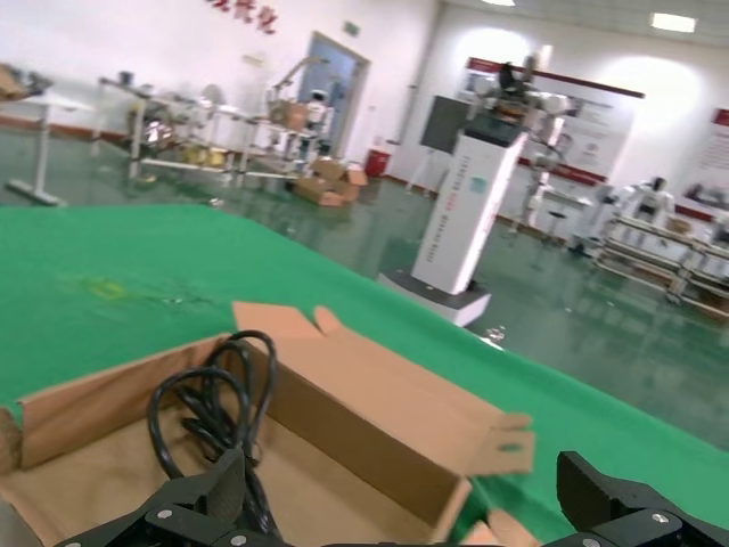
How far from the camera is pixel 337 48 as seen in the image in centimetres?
587.8

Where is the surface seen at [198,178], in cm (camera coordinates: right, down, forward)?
(-173.6, -101.0, 459.2)

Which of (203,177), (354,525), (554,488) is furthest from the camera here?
(203,177)

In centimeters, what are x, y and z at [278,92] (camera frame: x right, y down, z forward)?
(-105.8, -219.1, 531.7)

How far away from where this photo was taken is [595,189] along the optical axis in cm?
578.7

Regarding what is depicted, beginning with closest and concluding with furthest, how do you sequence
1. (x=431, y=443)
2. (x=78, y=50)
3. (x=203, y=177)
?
(x=431, y=443)
(x=78, y=50)
(x=203, y=177)

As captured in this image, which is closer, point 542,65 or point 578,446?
point 578,446

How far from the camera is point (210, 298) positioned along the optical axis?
0.579 metres

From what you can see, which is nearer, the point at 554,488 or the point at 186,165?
the point at 554,488

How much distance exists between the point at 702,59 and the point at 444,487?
697.8 centimetres

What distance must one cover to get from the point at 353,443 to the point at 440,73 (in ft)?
23.454

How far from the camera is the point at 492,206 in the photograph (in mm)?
2395

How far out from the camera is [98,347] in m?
0.423

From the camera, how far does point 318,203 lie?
502.7 centimetres

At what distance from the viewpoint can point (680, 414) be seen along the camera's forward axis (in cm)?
258.3

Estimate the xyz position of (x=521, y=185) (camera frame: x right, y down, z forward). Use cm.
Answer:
(196.1, -115.8, 566.8)

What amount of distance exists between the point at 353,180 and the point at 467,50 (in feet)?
9.435

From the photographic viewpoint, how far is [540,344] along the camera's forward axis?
297.8 centimetres

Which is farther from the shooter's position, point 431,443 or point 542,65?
point 542,65

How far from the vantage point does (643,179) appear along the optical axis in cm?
575.9

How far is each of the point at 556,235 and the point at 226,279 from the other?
612.8 cm

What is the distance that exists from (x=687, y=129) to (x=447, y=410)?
664.8cm

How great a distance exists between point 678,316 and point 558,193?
6.548 feet
